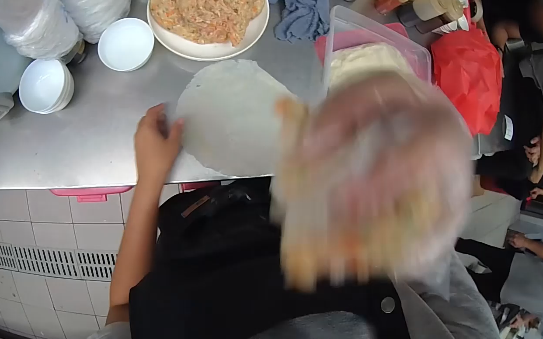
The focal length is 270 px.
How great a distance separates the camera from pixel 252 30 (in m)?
0.484

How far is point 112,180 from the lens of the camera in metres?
0.445

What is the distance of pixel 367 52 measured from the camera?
0.514 m

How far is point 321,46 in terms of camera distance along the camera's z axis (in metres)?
0.529

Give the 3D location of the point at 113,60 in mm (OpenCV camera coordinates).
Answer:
(-274, -196, 390)

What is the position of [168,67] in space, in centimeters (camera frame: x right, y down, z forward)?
(-19.9, -20.5, 47.8)

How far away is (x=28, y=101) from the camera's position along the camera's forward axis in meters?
0.328

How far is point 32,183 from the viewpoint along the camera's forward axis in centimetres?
40.1

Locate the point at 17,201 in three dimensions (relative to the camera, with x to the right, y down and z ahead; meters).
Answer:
(-1.429, 0.213, 1.018)

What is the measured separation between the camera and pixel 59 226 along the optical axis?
1.099m

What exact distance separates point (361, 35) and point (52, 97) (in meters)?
0.669

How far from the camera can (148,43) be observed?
400 mm

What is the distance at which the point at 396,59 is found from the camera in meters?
0.520
